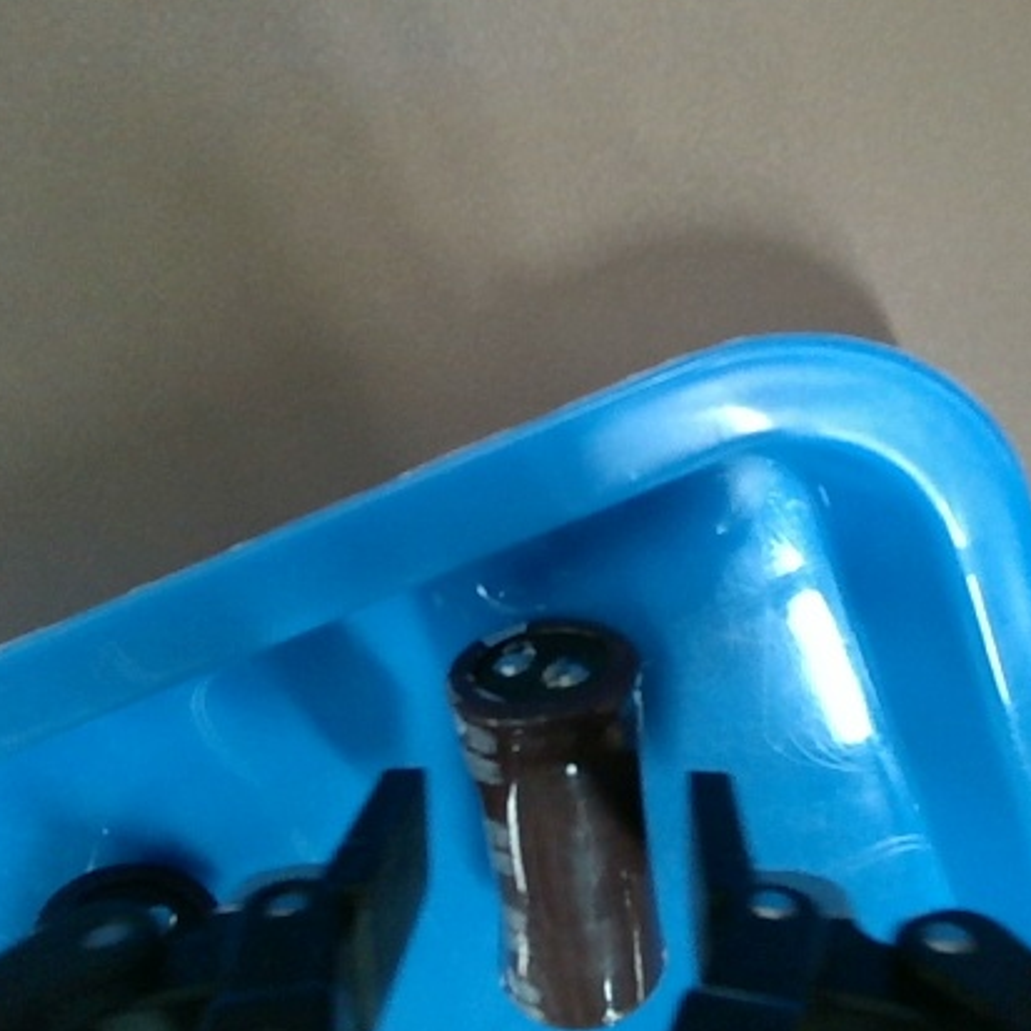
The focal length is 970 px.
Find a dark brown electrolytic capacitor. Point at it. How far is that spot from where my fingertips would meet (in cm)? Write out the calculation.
Where the fingertips would meet: at (553, 858), depth ~ 16.4 cm
Dark brown electrolytic capacitor: at (542, 692), depth ~ 14.4 cm
Ahead = object depth - fingertip depth = 14.4 - 16.4 = -2.0 cm
Right of the fingertips ~ 0.0 cm
Down from the fingertips ~ -3.2 cm
Distance = sqrt(ahead**2 + right**2 + down**2) = sqrt((-2.0)**2 + 0.0**2 + (-3.2)**2) = 3.8 cm
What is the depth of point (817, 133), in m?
0.14
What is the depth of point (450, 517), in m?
0.12
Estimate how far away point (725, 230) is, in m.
0.14
